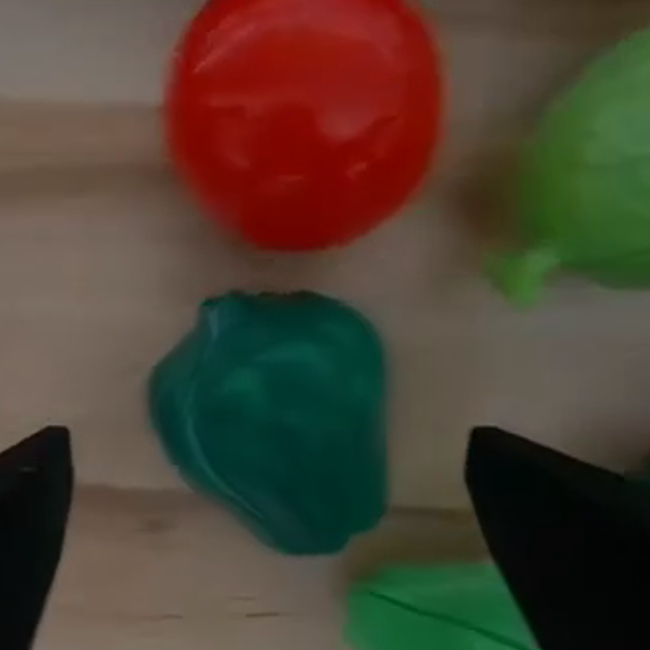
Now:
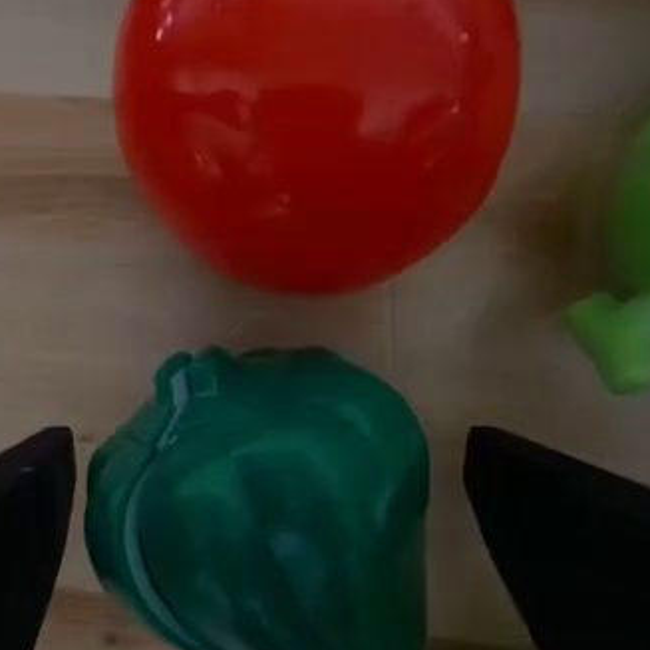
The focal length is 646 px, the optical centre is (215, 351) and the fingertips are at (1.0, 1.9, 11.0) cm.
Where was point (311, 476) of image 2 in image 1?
[310, 374]
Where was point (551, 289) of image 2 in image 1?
[468, 241]
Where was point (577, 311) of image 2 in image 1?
[487, 258]
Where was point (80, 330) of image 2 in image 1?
[124, 284]
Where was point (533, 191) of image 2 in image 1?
[457, 170]
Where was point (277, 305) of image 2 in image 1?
[274, 260]
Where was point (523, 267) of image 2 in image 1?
[450, 226]
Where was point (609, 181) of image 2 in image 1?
[509, 164]
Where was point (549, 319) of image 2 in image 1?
[467, 263]
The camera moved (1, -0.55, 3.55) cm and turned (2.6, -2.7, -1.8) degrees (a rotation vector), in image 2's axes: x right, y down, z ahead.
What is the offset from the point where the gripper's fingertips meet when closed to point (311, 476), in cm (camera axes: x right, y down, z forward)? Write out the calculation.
Match in image 1: (310, 374)
Lens distortion: small
With the camera's turn undone = (310, 374) rotated by (-2.6, 2.7, 1.8) degrees = (340, 407)
Disparity in y = 407 - 476 = -69 px
Pixels from centre = 407 - 351 = 56 px
Depth = (focal length * move down - pixels from centre * move ahead) / disparity = (646 * (-0.55) - 56 * 3.55) / (-69) = (-355.3 - 198.8) / (-69) = -554.1 / (-69) = 8.0 cm
Right of the camera = (x - centre x) * depth / focal length = (311 - 215) * 8.0 / 646 = 1.2 cm
Down from the camera = (y - centre y) * depth / focal length = (476 - 351) * 8.0 / 646 = 1.5 cm
Offset = (right, down, depth) - fingertips = (1.2, 1.5, 8.0) - (1.0, 1.9, 11.0) = (0.2, -0.4, -3.0) cm
Between the fingers? maybe
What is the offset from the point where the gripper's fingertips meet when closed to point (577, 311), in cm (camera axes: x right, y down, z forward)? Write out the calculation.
Match in image 1: (487, 258)
Lens distortion: small
With the camera's turn undone = (487, 258) rotated by (-2.6, 2.7, 1.8) degrees = (524, 295)
Disparity in x = 524 - 577 = -53 px
Pixels from centre = 524 - 215 = 309 px
Depth = (focal length * move right - pixels from centre * move ahead) / disparity = (646 * 1 - 309 * 3.55) / (-53) = (646 - 1096.95) / (-53) = -450.95 / (-53) = 8.5 cm
Right of the camera = (x - centre x) * depth / focal length = (577 - 215) * 8.5 / 646 = 4.8 cm
Down from the camera = (y - centre y) * depth / focal length = (311 - 351) * 8.5 / 646 = -0.5 cm
Offset = (right, down, depth) - fingertips = (4.8, -0.5, 8.5) - (1.0, 1.9, 11.0) = (3.8, -2.4, -2.5) cm
Between the fingers? no
